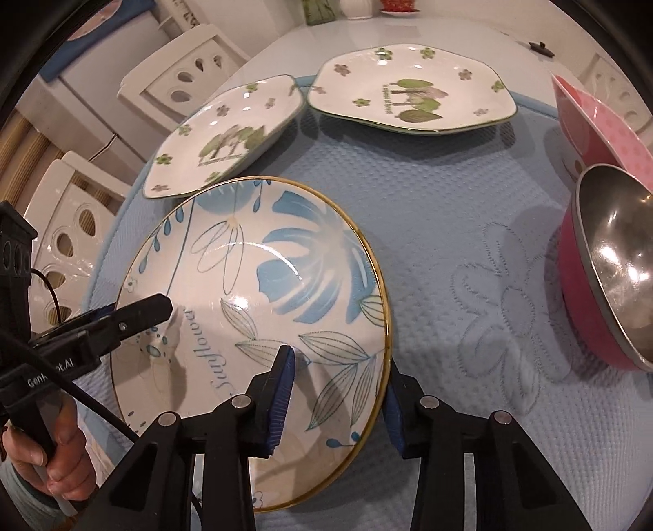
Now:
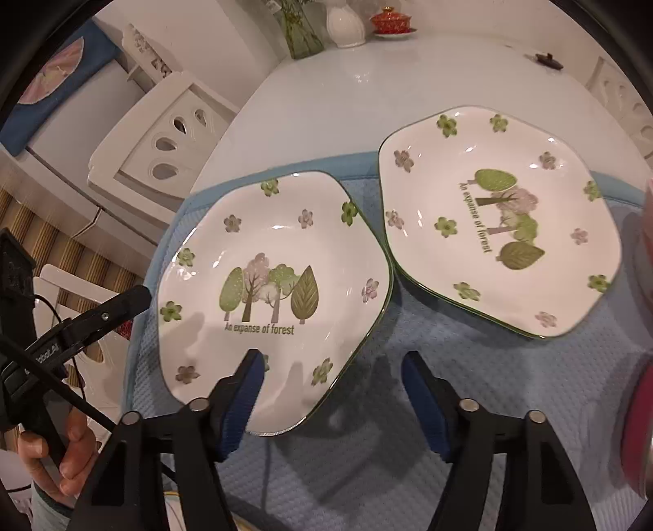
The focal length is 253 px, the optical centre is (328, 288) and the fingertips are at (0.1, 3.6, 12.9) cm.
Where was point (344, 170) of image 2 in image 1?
[306, 81]
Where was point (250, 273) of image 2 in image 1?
[225, 134]
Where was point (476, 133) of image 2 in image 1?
[408, 59]
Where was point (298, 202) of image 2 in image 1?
[268, 94]
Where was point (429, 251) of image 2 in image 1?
[340, 107]
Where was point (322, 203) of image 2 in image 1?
[282, 93]
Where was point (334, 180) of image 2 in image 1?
[292, 79]
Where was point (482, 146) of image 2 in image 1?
[410, 66]
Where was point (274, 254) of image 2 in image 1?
[244, 123]
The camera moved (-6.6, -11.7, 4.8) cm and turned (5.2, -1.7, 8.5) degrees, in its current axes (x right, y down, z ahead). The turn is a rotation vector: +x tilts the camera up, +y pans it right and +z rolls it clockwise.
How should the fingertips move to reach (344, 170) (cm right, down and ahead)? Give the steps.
Same point in image 1: (306, 81)
Lens distortion: too large to triangulate
Depth by eye: about 20.4 cm
Right of the camera: about 1.4 cm
Down from the camera: about -10.3 cm
From the fingertips = (right, down, depth) - fingertips = (1.4, -10.3, 20.4) - (0.1, 3.6, 12.9) = (1.3, -13.9, 7.5) cm
Between the fingers? no
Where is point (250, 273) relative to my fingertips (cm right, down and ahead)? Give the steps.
Same point in image 1: (225, 134)
Lens distortion: too large to triangulate
Depth by eye: about 19.3 cm
Right of the camera: about -6.1 cm
Down from the camera: about -1.2 cm
From the fingertips = (right, down, depth) - fingertips = (-6.1, -1.2, 19.3) - (0.1, 3.6, 12.9) = (-6.2, -4.8, 6.4) cm
Between the fingers? no
